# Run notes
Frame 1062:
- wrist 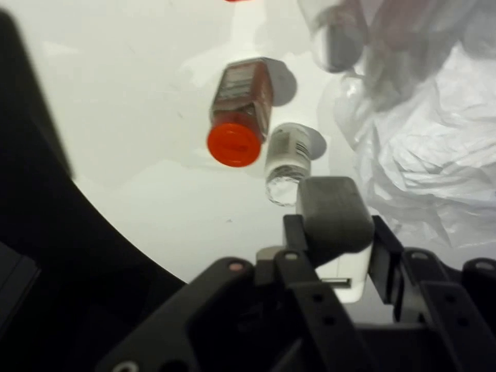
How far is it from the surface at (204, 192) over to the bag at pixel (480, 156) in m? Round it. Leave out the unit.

0.32

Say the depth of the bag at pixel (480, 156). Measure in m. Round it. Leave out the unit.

0.39

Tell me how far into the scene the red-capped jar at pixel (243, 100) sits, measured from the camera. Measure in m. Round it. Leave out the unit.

0.30

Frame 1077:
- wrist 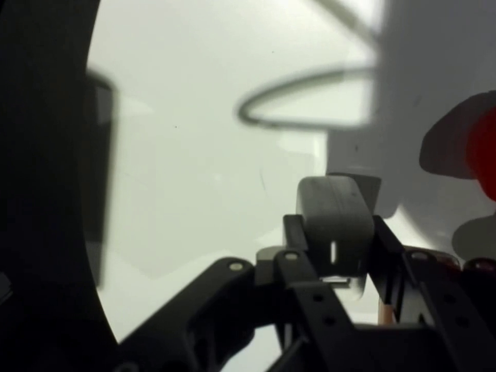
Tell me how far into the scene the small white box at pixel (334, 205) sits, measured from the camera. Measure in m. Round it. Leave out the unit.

0.16

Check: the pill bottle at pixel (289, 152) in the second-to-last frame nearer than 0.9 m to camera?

yes

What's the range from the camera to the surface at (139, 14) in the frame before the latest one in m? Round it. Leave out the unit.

0.34

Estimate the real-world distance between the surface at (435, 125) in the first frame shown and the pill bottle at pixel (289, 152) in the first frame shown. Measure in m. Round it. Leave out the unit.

0.15

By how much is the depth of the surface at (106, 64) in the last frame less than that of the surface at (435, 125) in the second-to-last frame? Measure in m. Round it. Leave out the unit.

0.13

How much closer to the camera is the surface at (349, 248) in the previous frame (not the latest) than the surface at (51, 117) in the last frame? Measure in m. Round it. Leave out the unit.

1.19

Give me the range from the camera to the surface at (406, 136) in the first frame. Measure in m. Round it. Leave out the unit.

0.37

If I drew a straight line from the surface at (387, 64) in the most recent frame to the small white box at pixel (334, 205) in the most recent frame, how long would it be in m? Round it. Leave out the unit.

0.08

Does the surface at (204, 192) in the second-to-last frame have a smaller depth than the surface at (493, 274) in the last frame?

no

